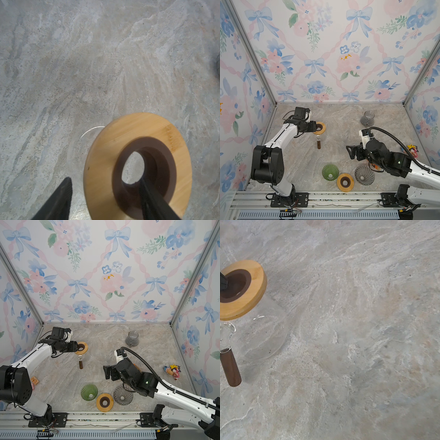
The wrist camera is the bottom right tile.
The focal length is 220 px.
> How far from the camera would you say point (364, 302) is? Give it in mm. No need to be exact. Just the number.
411
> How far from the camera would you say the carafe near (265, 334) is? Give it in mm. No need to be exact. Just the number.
414
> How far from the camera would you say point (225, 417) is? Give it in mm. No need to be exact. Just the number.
332
